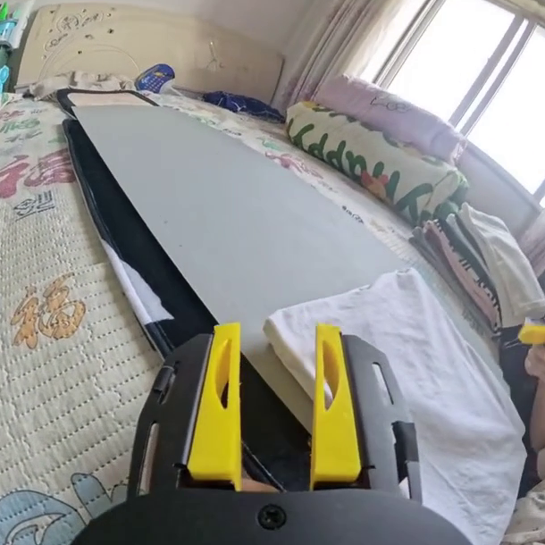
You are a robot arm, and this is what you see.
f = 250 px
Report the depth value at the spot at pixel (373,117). About 1.53 meters.
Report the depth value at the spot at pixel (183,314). About 0.27 meters.
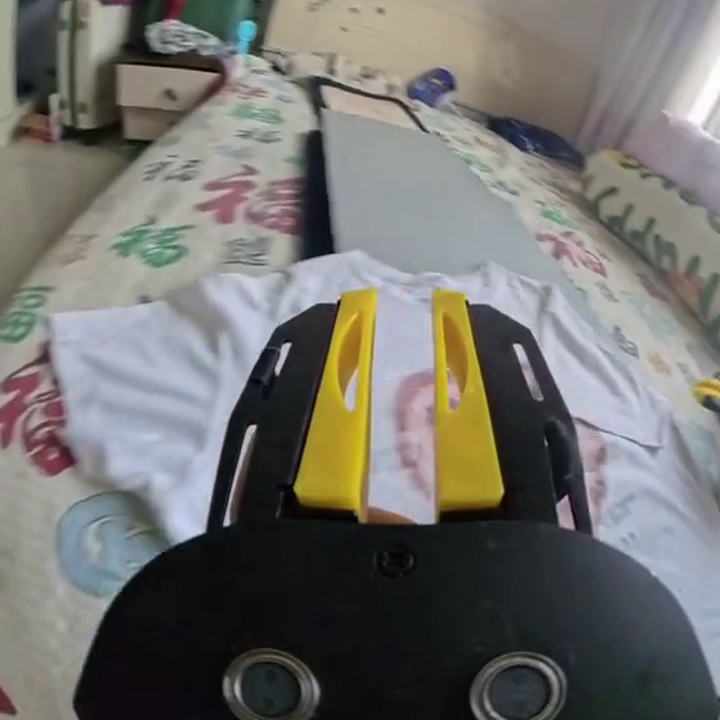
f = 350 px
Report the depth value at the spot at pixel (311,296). About 0.55 meters.
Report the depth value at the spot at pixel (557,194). About 1.47 meters.
